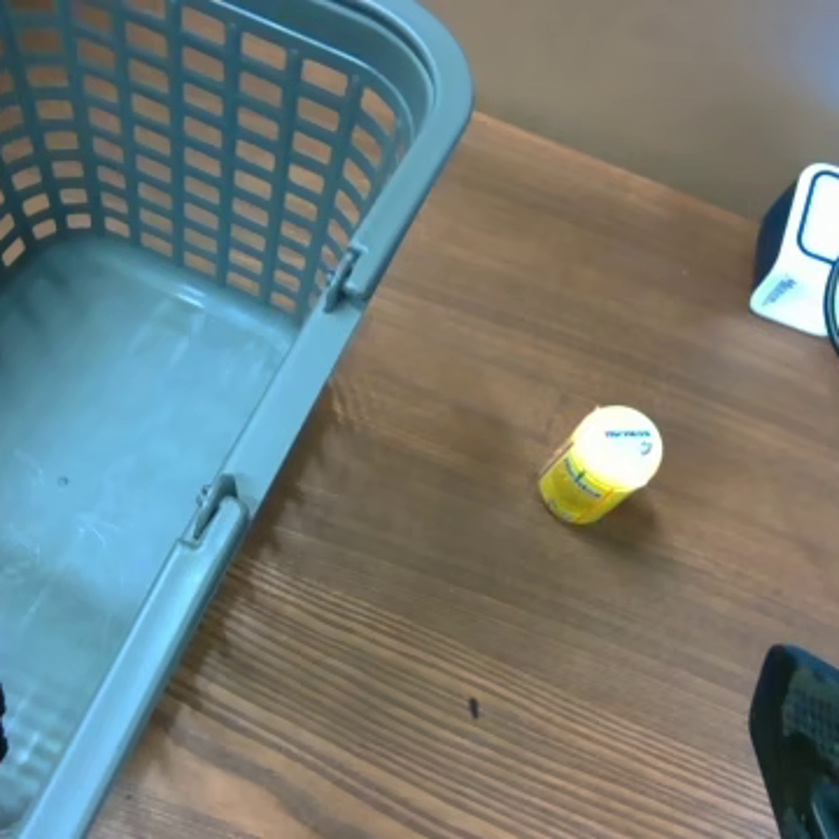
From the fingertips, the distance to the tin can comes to 16 inches.
